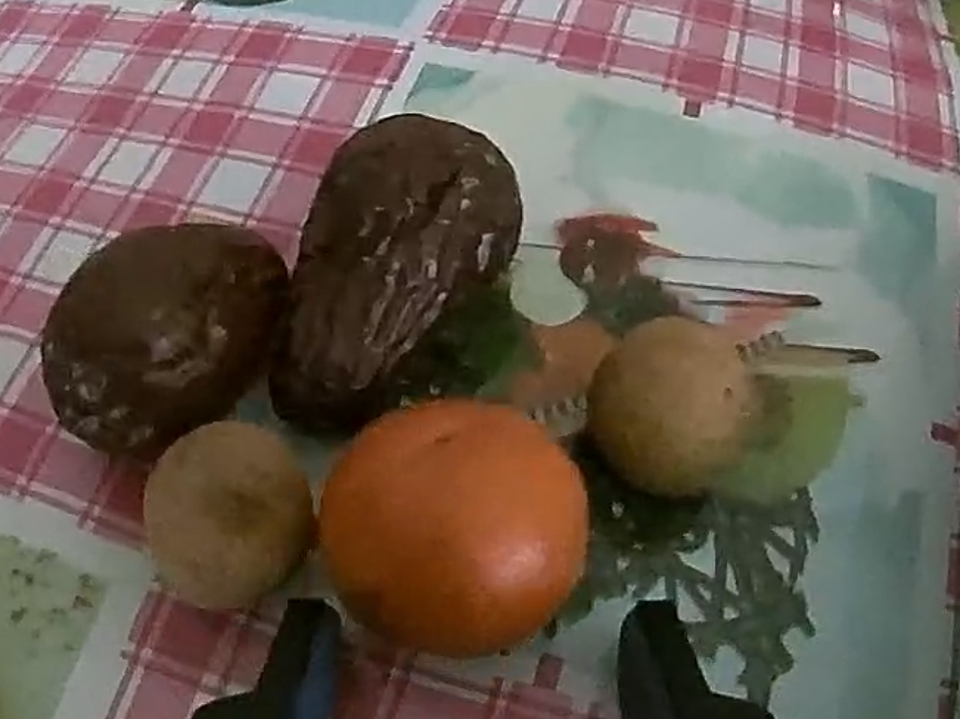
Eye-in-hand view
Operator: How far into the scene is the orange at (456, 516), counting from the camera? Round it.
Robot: ~11 cm
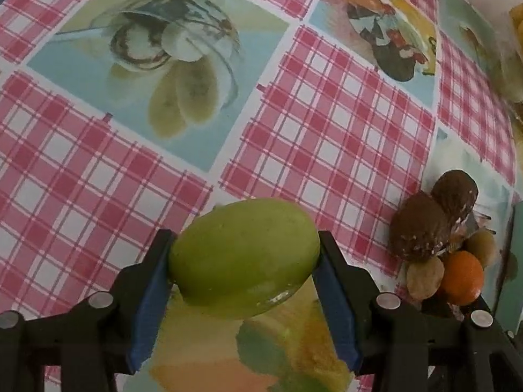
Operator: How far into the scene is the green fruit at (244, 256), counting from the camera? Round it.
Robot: ~9 cm
